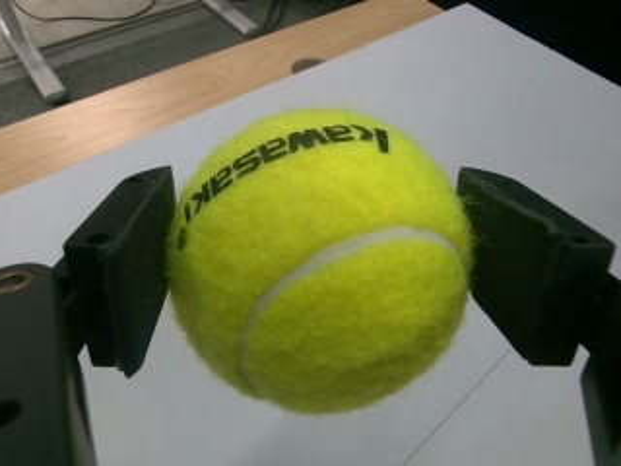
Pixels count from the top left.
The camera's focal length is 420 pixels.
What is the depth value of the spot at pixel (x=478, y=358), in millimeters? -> 266 millimeters
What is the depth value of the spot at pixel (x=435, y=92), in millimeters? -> 430 millimeters
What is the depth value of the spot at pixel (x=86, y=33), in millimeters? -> 1602 millimeters
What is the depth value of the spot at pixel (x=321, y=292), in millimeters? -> 77 millimeters
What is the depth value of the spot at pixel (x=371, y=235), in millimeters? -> 78 millimeters
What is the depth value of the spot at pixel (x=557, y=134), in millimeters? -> 415 millimeters
